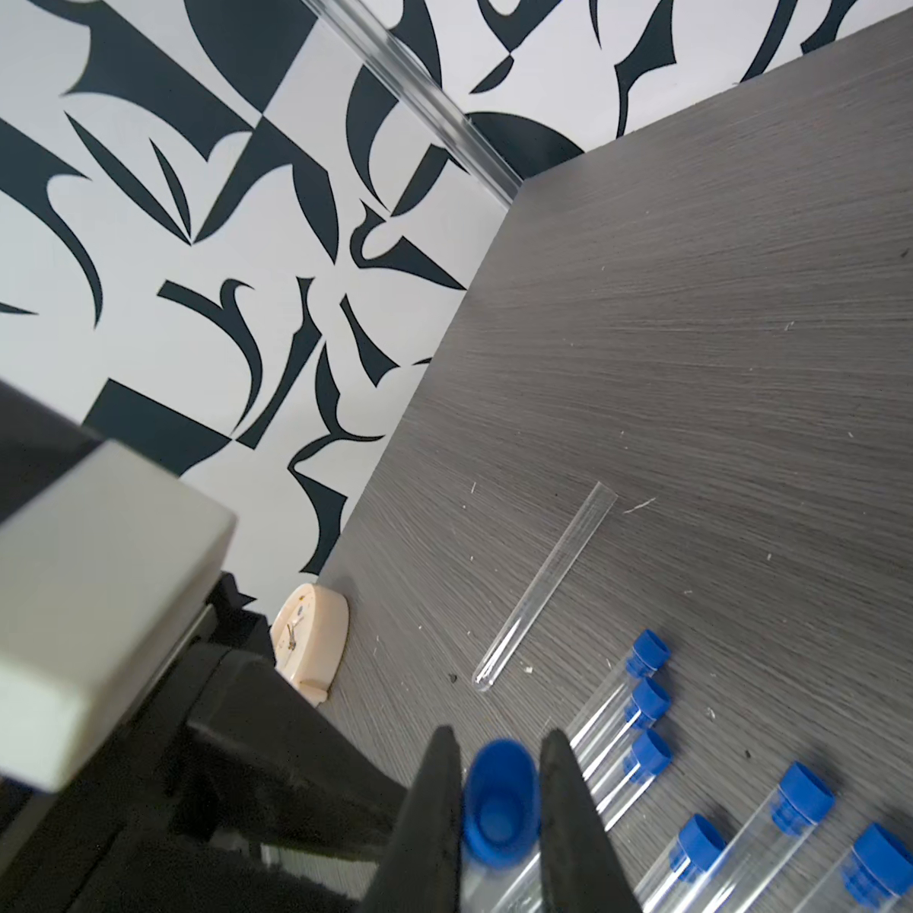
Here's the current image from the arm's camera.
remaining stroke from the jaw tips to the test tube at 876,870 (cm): 2.8
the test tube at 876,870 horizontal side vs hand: right
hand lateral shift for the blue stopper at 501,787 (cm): 0.3 left
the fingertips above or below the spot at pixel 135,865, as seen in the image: above
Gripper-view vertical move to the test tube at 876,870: down
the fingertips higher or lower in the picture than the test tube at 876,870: higher
